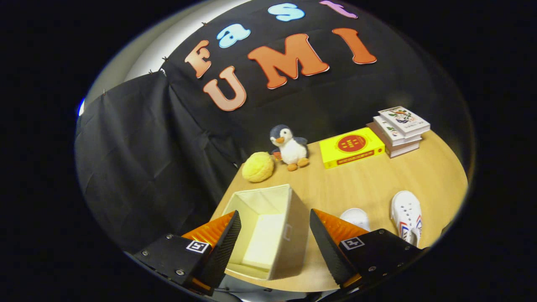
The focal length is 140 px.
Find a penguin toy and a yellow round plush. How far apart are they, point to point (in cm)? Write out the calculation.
Penguin toy: pixel (290, 147), depth ≈ 59.6 cm
Yellow round plush: pixel (258, 166), depth ≈ 61.9 cm
Gap across the image ≈ 17.3 cm
Depth gap = 61.9 − 59.6 = 2.3 cm
Straight-line distance = √(gap across the image² + depth gap²) = √(17.3² + 2.3²) = 17.5 cm
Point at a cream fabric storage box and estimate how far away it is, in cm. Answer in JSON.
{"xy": [289, 229], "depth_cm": 23.9}
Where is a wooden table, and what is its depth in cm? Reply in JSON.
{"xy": [377, 180], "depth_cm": 34.5}
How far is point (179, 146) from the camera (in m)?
0.906
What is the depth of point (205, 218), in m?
0.899
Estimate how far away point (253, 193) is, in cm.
36.1
